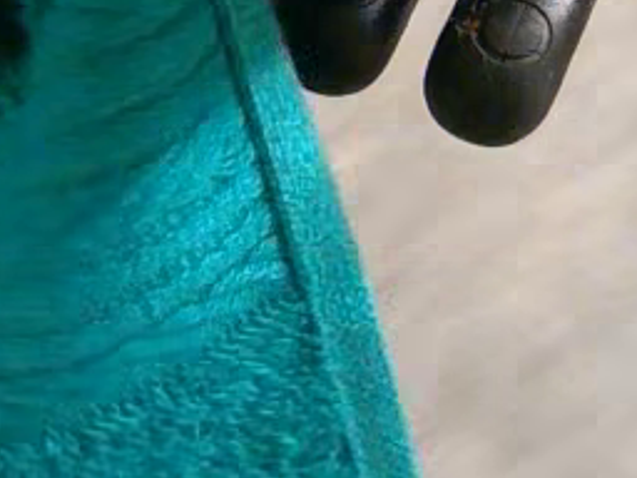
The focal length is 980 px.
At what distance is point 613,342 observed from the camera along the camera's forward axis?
626 mm

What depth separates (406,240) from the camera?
59.4 centimetres

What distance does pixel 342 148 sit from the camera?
23.14 inches

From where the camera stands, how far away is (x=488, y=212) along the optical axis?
0.609 meters

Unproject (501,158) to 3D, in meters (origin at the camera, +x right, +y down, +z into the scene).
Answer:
(0.110, -0.051, 0.614)

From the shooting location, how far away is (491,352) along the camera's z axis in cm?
60.4

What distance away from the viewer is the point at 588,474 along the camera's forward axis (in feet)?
2.020

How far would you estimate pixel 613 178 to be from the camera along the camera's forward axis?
63.3 centimetres

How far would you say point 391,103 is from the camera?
23.50 inches

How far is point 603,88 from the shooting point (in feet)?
2.082
